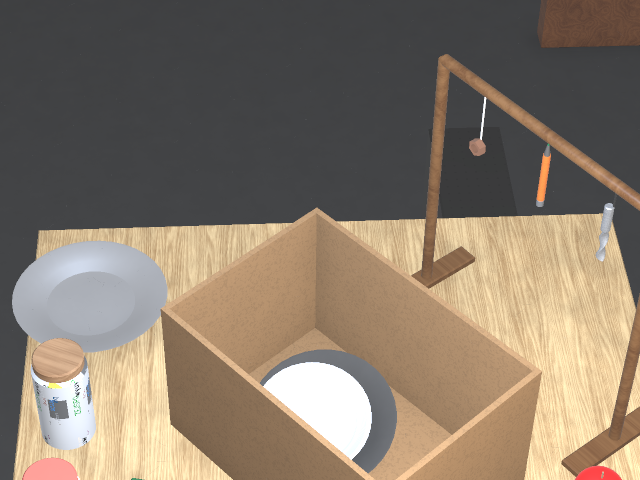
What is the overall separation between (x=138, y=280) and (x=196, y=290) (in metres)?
0.32

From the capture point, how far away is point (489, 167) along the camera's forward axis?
3.39 m

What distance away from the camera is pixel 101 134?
12.725 ft

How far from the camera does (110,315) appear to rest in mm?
2195

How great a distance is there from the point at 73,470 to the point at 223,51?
2417 millimetres

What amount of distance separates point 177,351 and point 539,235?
64.5 centimetres

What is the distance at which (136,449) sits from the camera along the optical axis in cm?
203.4

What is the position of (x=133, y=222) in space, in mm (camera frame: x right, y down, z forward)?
(-430, -40, 3659)

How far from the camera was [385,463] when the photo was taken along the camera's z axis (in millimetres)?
2019

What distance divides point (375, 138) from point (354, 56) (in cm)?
32.7

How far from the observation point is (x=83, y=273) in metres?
2.25

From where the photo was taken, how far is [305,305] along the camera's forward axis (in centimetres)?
213.4

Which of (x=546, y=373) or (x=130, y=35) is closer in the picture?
(x=546, y=373)

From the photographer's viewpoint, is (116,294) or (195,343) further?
(116,294)

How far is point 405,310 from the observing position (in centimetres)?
198.8

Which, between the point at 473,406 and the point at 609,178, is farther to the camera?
the point at 473,406

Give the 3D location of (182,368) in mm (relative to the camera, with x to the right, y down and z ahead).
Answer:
(-169, 158, 1949)

